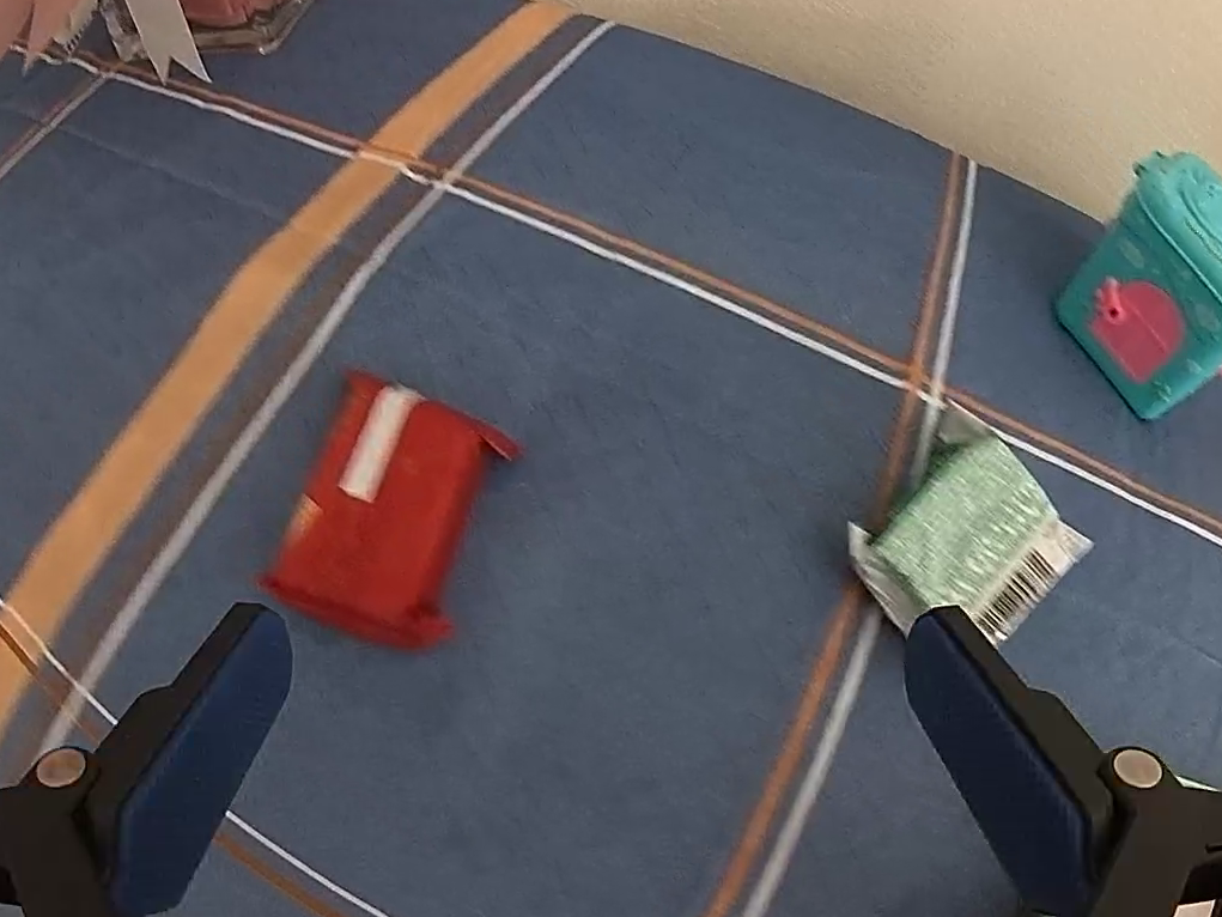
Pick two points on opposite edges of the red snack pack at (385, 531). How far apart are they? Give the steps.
True size ≈ 6.9 cm
Endpoints: (344, 633), (438, 401)
Size in pixels = sqrt((438 - 344)^2 + (633 - 401)^2) = 250 px
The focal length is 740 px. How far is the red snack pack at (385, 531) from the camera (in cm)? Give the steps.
Distance from the camera = focal length * true size / size in pixels = 740 * 6.9 / 250 = 20.4 cm
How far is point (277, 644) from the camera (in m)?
0.098
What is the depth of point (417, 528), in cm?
18.6
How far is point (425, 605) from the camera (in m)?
0.184
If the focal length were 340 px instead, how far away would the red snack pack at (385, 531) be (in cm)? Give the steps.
Distance from the camera = focal length * true size / size in pixels = 340 * 6.9 / 250 = 9.4 cm
